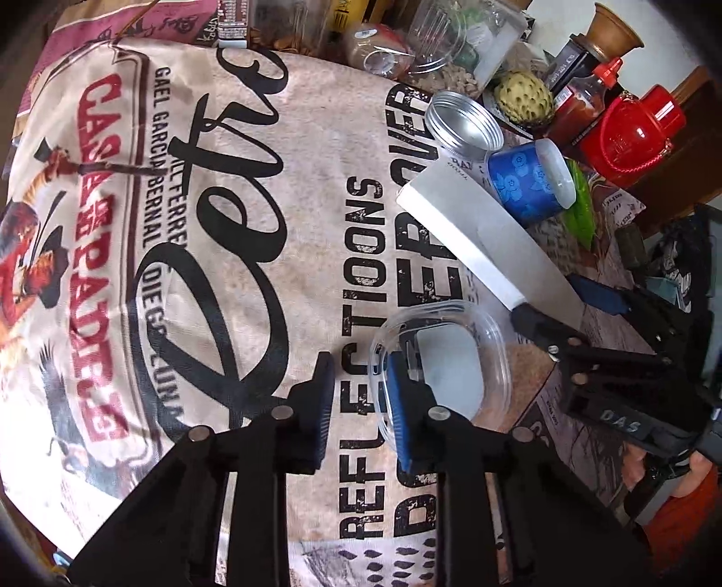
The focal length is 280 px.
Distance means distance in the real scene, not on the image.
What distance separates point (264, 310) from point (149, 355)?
0.215ft

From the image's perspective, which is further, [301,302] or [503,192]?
[503,192]

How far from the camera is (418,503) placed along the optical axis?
0.111 meters

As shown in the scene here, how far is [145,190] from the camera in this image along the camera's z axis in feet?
0.397

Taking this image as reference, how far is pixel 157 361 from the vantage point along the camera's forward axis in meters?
0.103

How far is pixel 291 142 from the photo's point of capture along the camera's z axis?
15.3 cm

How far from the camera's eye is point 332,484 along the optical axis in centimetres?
10.7

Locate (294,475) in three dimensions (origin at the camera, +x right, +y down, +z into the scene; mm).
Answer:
(-31, 85, 105)

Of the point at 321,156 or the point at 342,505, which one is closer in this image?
the point at 342,505

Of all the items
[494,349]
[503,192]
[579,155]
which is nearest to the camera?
[494,349]

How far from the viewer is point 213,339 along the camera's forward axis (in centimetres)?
11.4

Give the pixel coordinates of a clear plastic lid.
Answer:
(446, 361)

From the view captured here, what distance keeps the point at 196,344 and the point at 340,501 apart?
0.102m

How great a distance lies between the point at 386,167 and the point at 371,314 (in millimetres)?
96

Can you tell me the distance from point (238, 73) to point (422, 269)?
18.1 centimetres

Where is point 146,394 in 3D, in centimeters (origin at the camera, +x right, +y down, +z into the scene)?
(-10.4, 5.0, 9.7)

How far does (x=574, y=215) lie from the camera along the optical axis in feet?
0.581

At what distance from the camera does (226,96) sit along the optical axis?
0.141 metres
